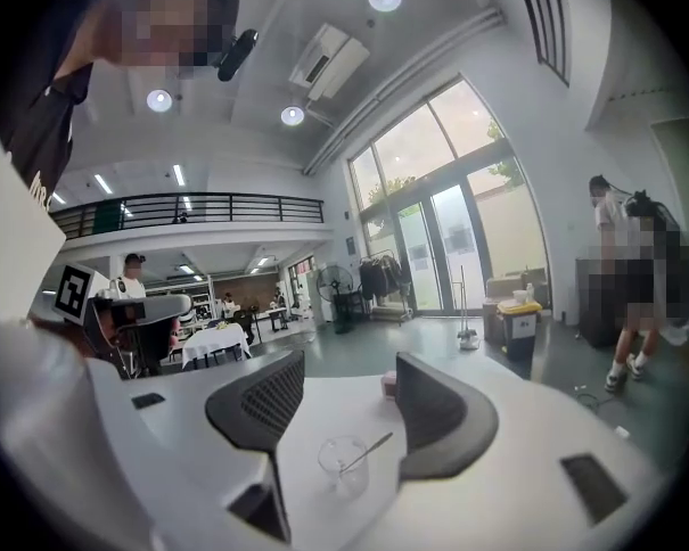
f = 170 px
Let me know the depth of point (437, 255). In m, please. Round it. Tell me briefly.
Answer: Its depth is about 2.9 m.
Okay, the pink box @ (388, 385) versus point (391, 173): which one's closer to the camera? Tell me briefly.
Answer: The pink box @ (388, 385) is closest.
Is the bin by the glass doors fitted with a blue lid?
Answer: No, the bin by the glass doors has a yellow lid.
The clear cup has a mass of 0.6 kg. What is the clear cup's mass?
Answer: 0.6 kg
Depth-wise, point (368, 150) or point (256, 251): which comes first? Tell me briefly.
Answer: Point (368, 150), by the look of it.
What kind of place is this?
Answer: It is a large indoor workspace with a high ceiling, a railed upper level and tall windows.
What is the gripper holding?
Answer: Nothing, its jaws are open.
